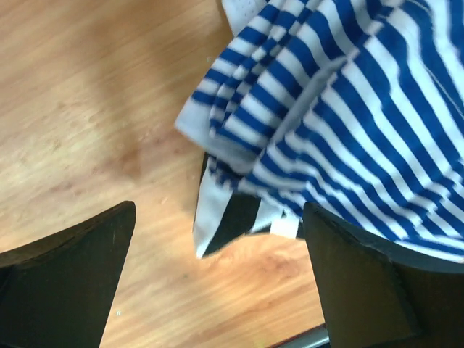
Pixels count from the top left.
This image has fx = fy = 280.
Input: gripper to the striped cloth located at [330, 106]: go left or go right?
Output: Horizontally, the striped cloth located at [330, 106] is offset from the gripper to the right.
